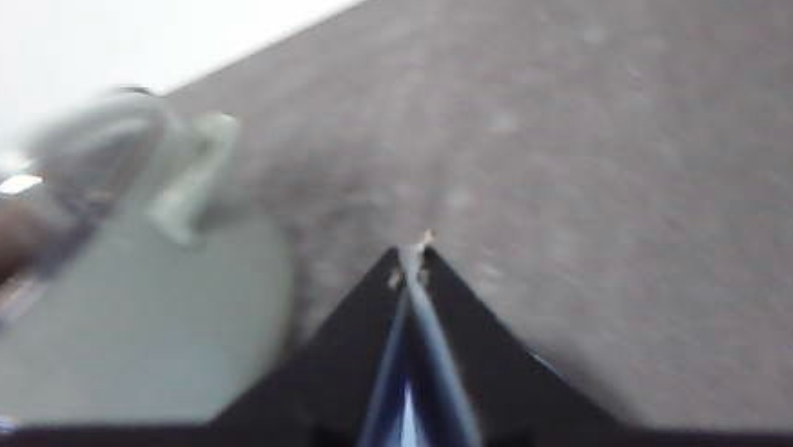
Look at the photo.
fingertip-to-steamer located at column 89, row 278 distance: 24.9 cm
